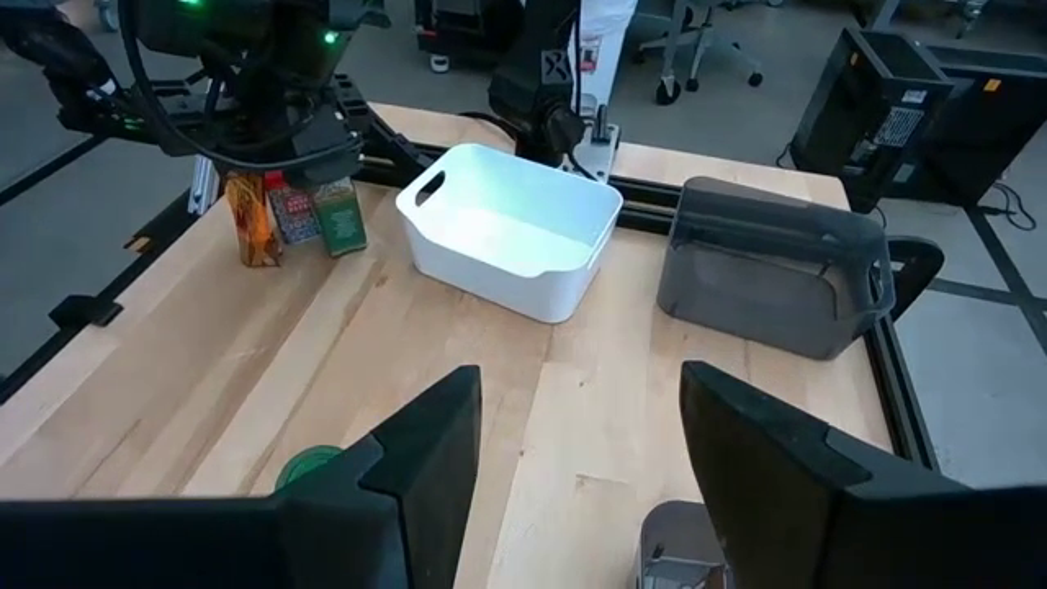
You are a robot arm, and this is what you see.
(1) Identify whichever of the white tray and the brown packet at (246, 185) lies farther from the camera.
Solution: the white tray
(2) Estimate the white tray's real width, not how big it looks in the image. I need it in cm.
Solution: Best guess: 20.2 cm.
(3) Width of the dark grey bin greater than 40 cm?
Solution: no
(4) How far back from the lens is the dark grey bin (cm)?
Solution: Approximately 52.2 cm.
